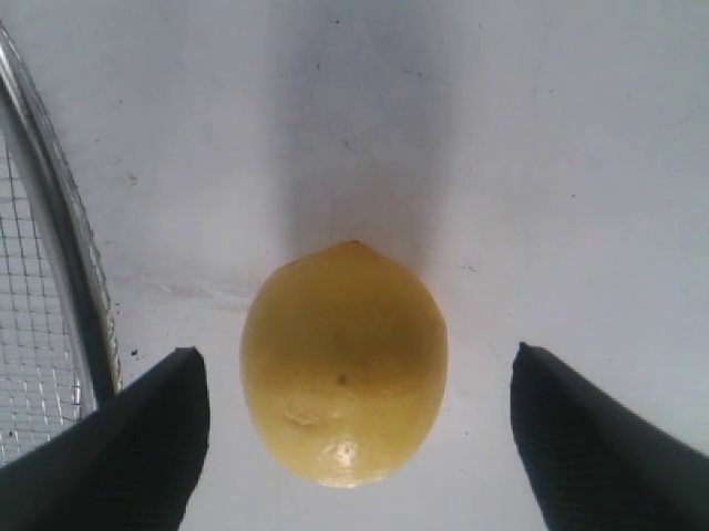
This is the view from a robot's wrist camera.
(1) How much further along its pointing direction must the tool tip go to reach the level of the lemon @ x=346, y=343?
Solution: 0.6 centimeters.
